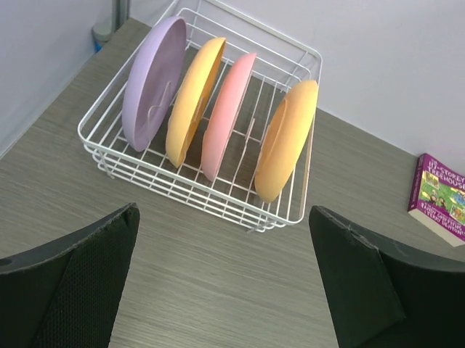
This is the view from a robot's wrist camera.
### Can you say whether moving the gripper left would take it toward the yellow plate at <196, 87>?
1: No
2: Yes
2

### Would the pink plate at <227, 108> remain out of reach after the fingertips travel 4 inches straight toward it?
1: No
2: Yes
2

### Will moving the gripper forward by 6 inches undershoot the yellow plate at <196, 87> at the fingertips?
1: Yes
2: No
1

